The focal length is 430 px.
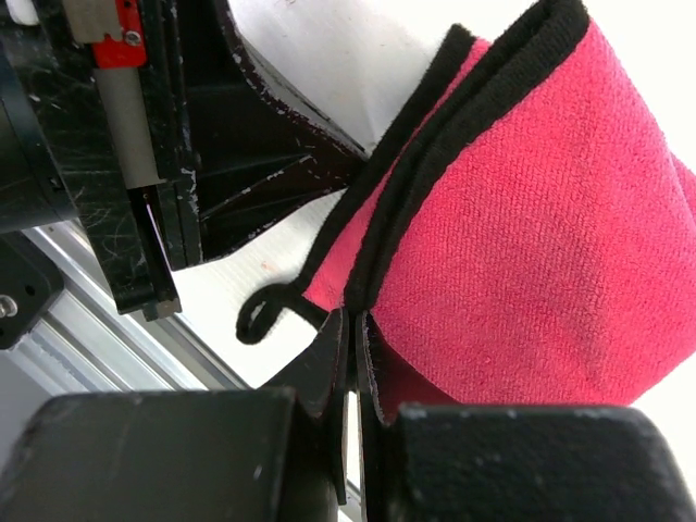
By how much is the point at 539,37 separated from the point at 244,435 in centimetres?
12.8

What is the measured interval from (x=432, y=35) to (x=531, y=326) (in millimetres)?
117

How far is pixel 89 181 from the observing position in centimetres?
7.9

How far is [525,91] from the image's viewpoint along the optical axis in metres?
0.127

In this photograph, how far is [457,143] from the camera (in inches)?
5.36

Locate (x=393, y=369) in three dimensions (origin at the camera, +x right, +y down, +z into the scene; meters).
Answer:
(0.008, 0.022, 0.093)

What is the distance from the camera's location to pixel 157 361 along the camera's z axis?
241 mm

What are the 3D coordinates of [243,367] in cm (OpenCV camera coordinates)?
(-6.2, 5.4, 23.4)

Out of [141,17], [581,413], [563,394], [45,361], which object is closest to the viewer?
[581,413]

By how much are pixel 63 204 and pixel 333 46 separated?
12.0 centimetres

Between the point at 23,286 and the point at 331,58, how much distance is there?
20.4 cm

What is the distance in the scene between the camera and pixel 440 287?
162 millimetres

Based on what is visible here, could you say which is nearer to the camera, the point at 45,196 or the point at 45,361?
the point at 45,196

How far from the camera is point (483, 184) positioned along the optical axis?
0.143 metres

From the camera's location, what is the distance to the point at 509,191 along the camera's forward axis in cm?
14.2

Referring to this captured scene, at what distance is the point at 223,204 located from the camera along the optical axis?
13.1 centimetres

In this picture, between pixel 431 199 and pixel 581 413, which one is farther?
pixel 431 199

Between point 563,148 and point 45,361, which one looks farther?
point 45,361

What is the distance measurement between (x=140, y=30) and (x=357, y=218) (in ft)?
0.383

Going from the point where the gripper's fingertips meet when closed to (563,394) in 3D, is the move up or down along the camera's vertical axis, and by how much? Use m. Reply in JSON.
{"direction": "down", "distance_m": 0.031}

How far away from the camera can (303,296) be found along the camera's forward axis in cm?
20.2

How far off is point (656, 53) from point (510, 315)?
0.107m

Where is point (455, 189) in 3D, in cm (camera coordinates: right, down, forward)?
(3.3, -2.7, 14.6)

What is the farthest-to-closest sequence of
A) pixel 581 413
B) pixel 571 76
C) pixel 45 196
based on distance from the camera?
pixel 571 76 → pixel 45 196 → pixel 581 413

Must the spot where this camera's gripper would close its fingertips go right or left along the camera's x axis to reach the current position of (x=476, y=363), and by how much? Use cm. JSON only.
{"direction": "right", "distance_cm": 5.0}

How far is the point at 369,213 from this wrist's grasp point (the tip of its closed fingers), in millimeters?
46

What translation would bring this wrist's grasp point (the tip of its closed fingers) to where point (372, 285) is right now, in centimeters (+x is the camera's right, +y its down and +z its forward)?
(0.7, -1.2, 0.0)
